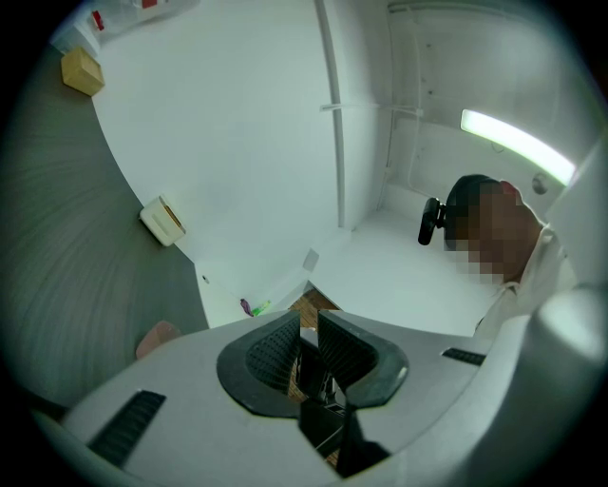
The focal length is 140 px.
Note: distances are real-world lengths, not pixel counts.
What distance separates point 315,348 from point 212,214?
0.739m

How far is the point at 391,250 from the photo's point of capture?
147.4cm

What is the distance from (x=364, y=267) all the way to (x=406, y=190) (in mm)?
1179

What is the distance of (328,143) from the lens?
35.48 inches

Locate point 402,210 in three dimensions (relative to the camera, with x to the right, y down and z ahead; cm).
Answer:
(136.0, -43.3, 177.8)

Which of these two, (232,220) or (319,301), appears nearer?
(232,220)

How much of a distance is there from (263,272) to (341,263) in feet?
2.629

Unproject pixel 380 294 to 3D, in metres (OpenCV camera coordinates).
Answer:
(0.690, 0.489, 1.194)

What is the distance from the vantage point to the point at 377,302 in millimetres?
1152

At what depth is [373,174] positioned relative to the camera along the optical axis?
1.407 meters

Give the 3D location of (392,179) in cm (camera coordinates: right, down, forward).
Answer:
(118.3, -84.4, 168.7)

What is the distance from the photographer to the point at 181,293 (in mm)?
421

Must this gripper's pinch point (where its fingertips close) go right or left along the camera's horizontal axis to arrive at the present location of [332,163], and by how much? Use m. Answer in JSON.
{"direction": "right", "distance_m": 0.196}

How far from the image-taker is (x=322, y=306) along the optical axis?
1.286 metres

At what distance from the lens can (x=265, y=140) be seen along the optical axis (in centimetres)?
64.2

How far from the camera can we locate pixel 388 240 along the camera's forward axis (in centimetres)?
157.8

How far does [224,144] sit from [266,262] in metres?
0.823

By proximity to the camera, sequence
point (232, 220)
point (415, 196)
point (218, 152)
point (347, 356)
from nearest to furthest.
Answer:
point (347, 356), point (218, 152), point (232, 220), point (415, 196)

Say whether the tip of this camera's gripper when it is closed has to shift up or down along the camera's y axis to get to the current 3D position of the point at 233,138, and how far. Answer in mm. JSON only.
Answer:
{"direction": "up", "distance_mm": 531}

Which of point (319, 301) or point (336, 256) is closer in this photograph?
point (319, 301)

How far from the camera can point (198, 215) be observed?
0.607 metres

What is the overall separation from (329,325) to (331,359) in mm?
29

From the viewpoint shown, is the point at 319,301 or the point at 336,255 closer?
the point at 319,301

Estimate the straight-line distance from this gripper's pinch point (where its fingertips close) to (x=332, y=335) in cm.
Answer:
2.6

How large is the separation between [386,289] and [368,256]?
1.325 feet

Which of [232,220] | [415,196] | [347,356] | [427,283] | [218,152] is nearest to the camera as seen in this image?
[347,356]

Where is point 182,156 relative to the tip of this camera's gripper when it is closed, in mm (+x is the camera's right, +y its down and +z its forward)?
(-522, -410, 331)
